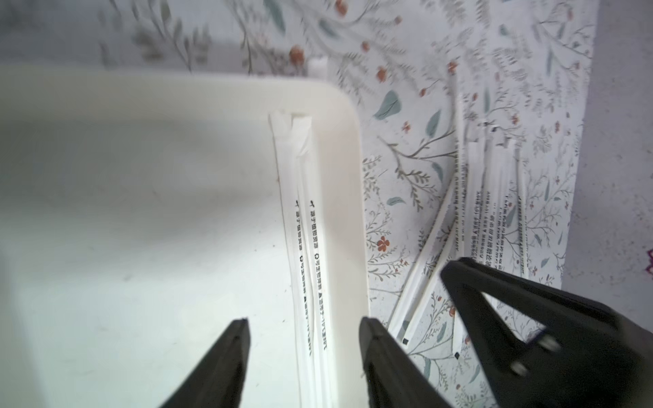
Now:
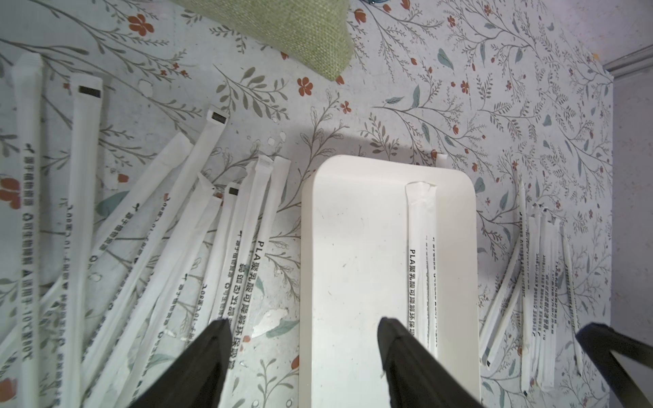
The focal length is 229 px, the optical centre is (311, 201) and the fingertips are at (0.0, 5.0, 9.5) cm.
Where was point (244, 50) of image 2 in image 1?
out of view
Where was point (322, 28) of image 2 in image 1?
out of view
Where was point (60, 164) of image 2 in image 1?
out of view
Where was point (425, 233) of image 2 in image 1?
[295, 196]
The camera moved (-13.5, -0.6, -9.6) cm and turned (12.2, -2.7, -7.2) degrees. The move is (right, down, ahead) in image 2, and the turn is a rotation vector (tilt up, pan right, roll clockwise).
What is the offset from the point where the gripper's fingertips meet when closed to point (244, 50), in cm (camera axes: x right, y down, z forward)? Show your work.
Same point in image 1: out of view, so can't triangulate
Depth by eye ≈ 18.6 cm
Right of the camera ≈ -5.4 cm
Down from the camera ≈ -11.5 cm
From the fingertips = (right, down, depth) − fingertips = (-5.4, -11.5, 18.6) − (0.0, 5.0, 9.5) = (-5.4, -16.5, 9.1) cm
Would closing now pinch that exact spot? no
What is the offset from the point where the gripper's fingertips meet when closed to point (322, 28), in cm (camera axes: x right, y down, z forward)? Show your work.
Same point in image 1: out of view, so can't triangulate
Depth by eye ≈ 13.5 cm
Right of the camera ≈ 0.7 cm
Down from the camera ≈ -9.6 cm
From the fingertips = (right, down, depth) − fingertips = (0.7, -9.6, 13.5) − (0.0, 5.0, 9.5) = (0.7, -14.6, 4.0) cm
Would closing now pinch that exact spot? no
